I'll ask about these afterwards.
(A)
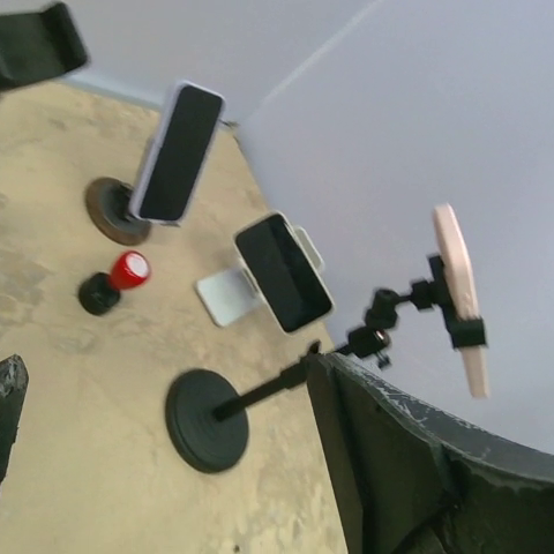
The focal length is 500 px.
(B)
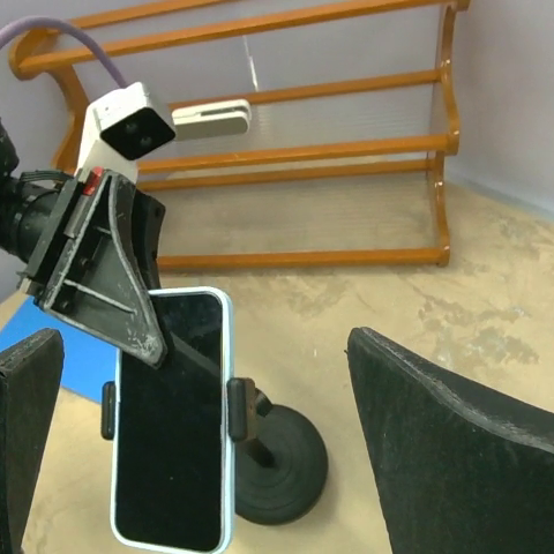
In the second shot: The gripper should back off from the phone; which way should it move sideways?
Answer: Right
